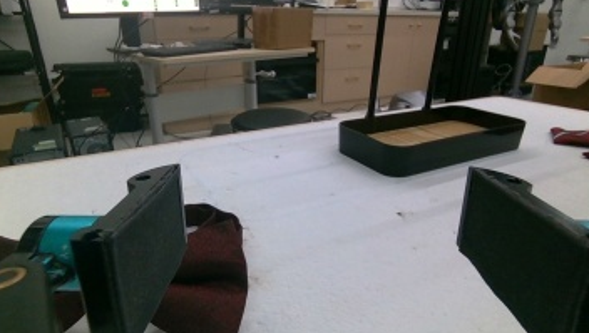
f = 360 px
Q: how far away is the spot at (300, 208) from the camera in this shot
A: Roughly 0.28 m.
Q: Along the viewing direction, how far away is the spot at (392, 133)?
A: Roughly 0.43 m.
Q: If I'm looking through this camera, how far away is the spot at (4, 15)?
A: Roughly 2.32 m.
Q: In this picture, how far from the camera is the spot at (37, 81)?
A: Roughly 2.39 m.
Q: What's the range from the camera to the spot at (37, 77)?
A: Roughly 2.36 m.
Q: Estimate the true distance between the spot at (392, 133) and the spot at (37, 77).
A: Roughly 2.72 m.
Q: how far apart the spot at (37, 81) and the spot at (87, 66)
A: Roughly 0.43 m.
